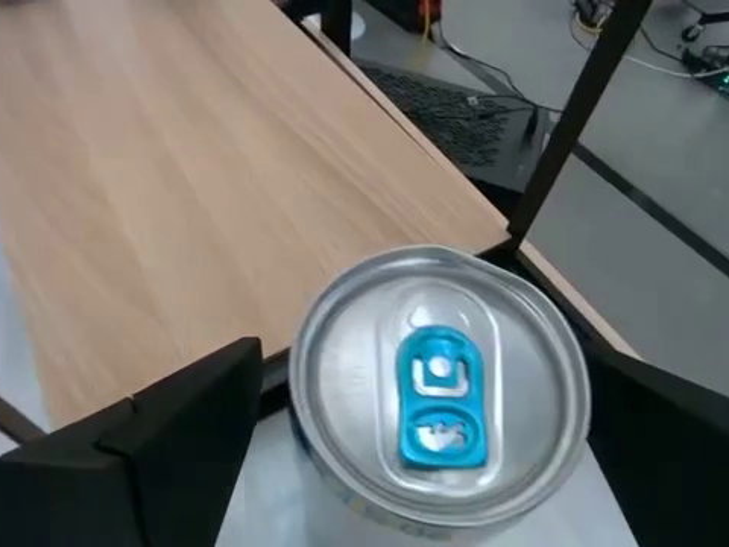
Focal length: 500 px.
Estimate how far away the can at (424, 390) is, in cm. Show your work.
Physical span ≈ 5.4 cm
Opposite edges: (295, 342), (581, 450)
Apparent span = √((581 − 295)² + (450 − 342)²) = 306 px
Depth = focal length × physical span / apparent span = 500 × 5.4 / 306 = 8.8 cm
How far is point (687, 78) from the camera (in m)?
2.344
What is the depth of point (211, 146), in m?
0.255
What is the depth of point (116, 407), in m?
0.071
